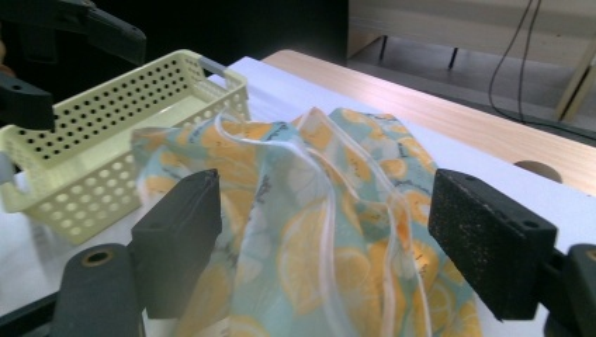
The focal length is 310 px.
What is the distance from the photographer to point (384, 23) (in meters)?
1.574

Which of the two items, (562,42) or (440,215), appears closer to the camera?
(440,215)

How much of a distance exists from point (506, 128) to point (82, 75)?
0.908m

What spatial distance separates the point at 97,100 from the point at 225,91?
0.199 metres

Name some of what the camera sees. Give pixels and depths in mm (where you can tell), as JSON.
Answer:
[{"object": "bag", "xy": [331, 211]}, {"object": "basket", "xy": [106, 132], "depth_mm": 491}]

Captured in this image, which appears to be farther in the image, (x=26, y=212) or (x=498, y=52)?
(x=498, y=52)

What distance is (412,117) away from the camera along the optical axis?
1.491 feet

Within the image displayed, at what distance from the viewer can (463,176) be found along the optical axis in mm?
92

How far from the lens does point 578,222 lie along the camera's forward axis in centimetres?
27.7

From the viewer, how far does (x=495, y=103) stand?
1444mm

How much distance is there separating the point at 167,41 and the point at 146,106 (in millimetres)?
446

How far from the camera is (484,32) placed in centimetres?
128.1

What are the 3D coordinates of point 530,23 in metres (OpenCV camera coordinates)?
(0.890, -0.554, 1.157)

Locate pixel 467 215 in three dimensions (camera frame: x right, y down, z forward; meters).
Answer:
(0.046, 0.013, 0.083)

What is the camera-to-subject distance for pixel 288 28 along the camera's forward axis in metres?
1.146

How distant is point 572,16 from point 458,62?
704mm

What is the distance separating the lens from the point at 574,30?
1087 millimetres

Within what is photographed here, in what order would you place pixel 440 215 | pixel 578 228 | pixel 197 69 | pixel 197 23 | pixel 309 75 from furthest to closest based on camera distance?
1. pixel 197 23
2. pixel 309 75
3. pixel 197 69
4. pixel 578 228
5. pixel 440 215
